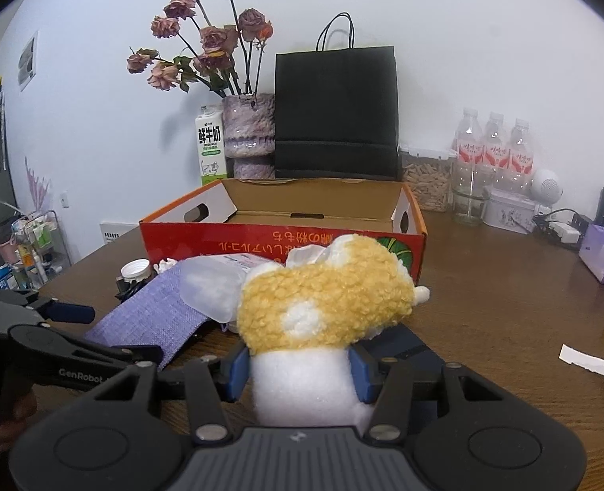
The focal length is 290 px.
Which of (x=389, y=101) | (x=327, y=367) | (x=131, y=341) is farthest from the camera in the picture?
(x=389, y=101)

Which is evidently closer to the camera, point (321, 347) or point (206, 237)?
point (321, 347)

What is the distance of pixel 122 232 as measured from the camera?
1.102 metres

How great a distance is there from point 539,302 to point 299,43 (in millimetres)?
705

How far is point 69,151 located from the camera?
105.9cm

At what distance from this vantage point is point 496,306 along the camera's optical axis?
262 millimetres

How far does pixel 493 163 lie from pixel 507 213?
11.9 cm

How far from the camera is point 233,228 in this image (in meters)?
0.296

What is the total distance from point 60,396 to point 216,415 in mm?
232

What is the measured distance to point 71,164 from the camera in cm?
109.1

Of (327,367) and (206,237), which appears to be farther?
(206,237)

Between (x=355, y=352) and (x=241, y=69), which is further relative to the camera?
(x=241, y=69)

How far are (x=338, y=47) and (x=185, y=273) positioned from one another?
61.7cm

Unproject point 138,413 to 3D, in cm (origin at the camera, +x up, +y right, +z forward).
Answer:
(-3.8, -3.9, 5.3)

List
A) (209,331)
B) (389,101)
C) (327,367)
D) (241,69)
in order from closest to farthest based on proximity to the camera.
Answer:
(327,367) → (209,331) → (389,101) → (241,69)

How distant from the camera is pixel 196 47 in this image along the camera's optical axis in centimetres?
67.5

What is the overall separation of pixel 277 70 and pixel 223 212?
0.330 metres

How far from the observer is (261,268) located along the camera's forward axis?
148 mm

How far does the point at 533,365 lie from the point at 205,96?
91.1 cm

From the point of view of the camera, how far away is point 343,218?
50.3cm

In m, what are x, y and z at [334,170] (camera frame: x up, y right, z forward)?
(0.154, 0.066, 0.589)

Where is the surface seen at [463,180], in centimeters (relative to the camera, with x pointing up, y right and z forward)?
(13.3, 31.0, 50.0)

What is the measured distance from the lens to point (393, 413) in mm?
60
